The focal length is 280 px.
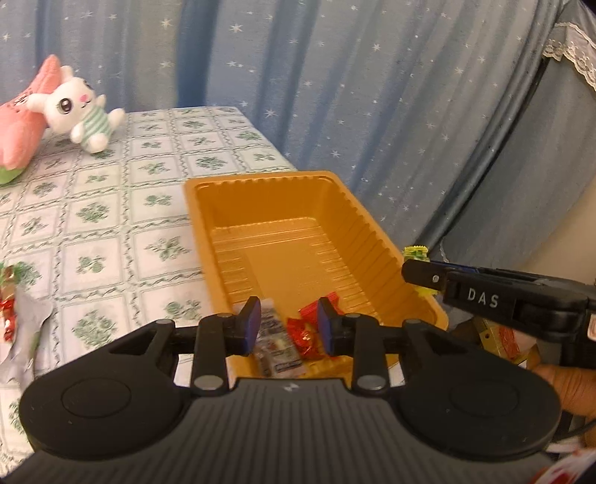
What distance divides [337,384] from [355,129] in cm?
83.3

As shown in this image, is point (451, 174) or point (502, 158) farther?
point (451, 174)

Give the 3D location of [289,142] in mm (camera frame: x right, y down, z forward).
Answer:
(-3, -292, 840)

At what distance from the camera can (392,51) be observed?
1.984ft

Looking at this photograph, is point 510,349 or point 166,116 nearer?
point 166,116

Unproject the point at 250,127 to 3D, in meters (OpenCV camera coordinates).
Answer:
(-0.086, -0.234, 0.567)

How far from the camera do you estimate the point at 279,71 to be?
678 mm

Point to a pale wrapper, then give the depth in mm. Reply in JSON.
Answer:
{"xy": [276, 346], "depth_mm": 231}

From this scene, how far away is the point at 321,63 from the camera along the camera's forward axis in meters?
0.66

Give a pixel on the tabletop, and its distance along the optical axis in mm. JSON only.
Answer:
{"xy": [112, 209], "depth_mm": 321}

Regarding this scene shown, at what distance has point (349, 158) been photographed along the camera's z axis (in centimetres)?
85.8

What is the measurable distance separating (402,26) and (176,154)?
2.183ft

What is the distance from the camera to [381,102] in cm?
72.2

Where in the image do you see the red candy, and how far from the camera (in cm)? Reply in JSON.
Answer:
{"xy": [303, 335], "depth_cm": 24.9}

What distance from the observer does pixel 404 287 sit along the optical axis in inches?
11.07

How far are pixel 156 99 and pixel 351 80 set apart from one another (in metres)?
0.53

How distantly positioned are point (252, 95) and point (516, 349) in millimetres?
1500

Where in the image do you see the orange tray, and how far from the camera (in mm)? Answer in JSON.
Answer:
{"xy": [376, 238], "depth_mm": 317}

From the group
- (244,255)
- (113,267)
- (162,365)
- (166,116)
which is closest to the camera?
(162,365)

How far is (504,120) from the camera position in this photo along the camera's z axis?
0.75 meters

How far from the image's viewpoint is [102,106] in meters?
0.39
